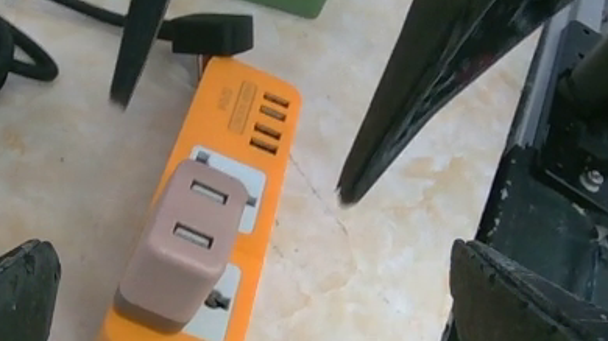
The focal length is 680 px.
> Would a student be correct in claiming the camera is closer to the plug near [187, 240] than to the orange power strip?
yes
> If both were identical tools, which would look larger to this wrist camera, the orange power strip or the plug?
the plug
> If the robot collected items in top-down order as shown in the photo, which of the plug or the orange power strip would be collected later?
the plug
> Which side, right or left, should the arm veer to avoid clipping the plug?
right
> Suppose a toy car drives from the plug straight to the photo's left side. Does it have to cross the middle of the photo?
no
